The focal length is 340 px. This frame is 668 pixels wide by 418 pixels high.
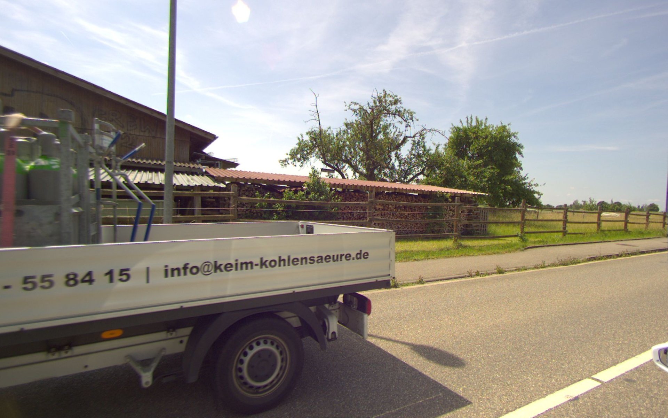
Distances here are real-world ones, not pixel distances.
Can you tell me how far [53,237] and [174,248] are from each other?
688mm

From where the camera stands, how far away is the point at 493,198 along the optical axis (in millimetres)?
24907

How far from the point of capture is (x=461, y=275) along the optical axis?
305 inches

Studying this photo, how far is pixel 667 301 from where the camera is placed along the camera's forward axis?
238 inches

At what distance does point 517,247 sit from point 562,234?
4.44 metres

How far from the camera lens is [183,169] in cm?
292

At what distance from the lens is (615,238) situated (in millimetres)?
16392

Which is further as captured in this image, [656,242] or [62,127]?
[656,242]

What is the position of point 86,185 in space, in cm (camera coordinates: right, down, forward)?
(-166, -16, 227)

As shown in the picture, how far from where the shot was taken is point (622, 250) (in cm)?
1260

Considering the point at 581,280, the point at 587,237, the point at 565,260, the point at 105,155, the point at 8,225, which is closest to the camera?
the point at 8,225

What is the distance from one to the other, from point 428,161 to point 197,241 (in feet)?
72.2

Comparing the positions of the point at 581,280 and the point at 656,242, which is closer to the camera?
the point at 581,280

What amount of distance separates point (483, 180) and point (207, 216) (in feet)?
83.1

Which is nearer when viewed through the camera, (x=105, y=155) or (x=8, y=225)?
(x=8, y=225)

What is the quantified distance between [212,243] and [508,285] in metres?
6.36

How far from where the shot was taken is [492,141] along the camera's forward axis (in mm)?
26782

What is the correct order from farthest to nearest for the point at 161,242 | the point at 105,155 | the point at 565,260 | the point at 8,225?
the point at 565,260, the point at 105,155, the point at 161,242, the point at 8,225

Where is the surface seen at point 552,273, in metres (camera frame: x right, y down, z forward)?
(5.22, 1.44, 8.29)

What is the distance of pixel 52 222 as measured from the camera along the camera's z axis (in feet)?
6.95

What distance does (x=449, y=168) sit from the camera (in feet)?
70.3

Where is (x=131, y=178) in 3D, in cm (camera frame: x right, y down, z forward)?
(-137, -21, 228)

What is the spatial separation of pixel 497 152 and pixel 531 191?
4413 millimetres
